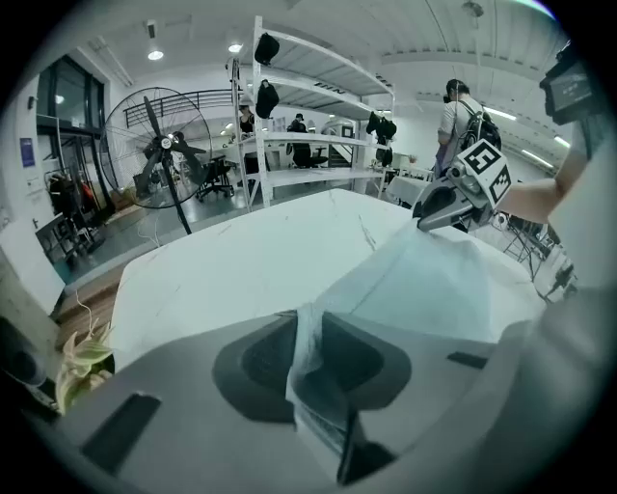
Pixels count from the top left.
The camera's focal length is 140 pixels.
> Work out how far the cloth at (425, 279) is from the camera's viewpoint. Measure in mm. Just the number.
156
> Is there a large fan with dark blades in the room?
Yes, there is.
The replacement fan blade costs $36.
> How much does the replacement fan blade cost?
$36
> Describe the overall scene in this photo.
A wide-angle view shows a bright indoor workspace with a white marbled table, over which two grippers hold a pale blue cloth. Behind the table are a large standing fan, white metal shelving and several people. A plant sits at the lower left, and lights hang from the high ceiling.
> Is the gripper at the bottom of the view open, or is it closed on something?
It is closed on a piece of pale fabric.
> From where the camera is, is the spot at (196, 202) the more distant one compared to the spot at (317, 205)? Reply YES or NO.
YES.
